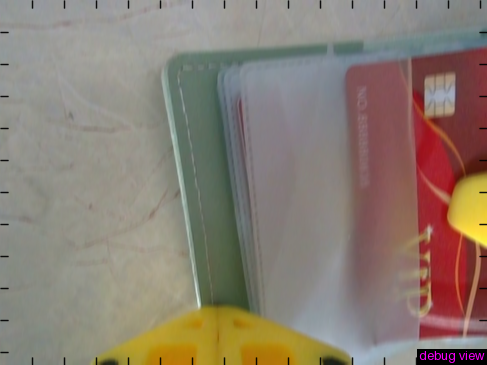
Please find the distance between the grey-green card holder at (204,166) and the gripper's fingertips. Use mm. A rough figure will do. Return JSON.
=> {"answer_mm": 45}
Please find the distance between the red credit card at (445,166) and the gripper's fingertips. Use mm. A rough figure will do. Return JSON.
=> {"answer_mm": 80}
